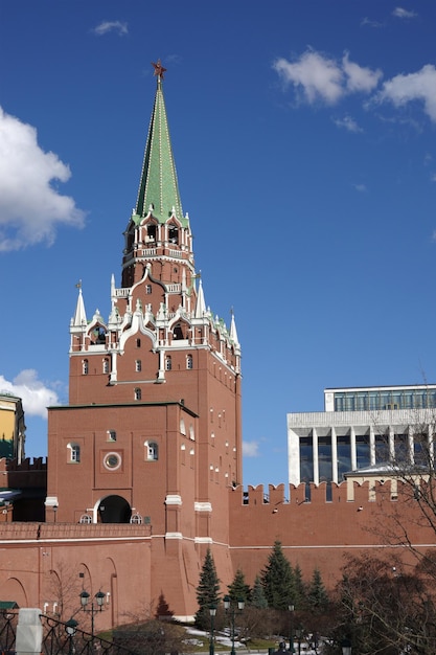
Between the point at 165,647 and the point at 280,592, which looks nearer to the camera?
the point at 165,647

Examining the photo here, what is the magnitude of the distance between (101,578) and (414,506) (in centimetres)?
2199

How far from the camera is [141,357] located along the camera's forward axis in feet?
245

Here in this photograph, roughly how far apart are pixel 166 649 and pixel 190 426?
79.1ft

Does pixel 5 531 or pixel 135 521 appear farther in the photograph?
pixel 135 521

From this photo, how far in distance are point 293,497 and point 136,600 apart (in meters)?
18.6

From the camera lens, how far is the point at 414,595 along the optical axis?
170 ft

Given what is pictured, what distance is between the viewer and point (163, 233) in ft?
261

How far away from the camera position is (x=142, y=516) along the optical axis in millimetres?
66875

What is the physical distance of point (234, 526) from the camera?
77375mm

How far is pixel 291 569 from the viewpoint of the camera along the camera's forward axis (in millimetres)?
71938

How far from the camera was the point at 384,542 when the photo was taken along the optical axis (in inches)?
2908

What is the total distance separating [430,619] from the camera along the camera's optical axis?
109 feet

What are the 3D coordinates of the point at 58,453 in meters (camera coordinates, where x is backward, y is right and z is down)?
(-68.69, -9.86, 7.77)

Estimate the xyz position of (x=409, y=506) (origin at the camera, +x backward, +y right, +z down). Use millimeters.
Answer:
(-67625, 11611, 10882)

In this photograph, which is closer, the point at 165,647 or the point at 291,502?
the point at 165,647

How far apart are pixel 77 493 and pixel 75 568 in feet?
44.3

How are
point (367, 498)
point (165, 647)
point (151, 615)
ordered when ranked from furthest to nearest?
1. point (367, 498)
2. point (151, 615)
3. point (165, 647)

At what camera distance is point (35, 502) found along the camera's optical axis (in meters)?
74.4

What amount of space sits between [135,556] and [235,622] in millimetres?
7217

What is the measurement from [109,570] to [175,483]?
9.19 m

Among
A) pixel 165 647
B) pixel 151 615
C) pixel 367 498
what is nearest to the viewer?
pixel 165 647

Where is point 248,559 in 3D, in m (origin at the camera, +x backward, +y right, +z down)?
(-76.75, 2.09, 15.95)
